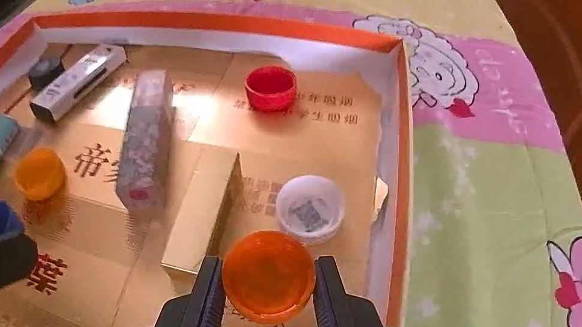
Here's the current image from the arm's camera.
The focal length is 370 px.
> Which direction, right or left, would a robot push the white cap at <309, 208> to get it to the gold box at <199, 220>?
left
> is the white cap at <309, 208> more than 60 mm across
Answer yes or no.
no
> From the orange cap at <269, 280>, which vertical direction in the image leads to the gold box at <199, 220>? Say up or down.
up
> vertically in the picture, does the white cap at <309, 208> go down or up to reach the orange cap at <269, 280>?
down
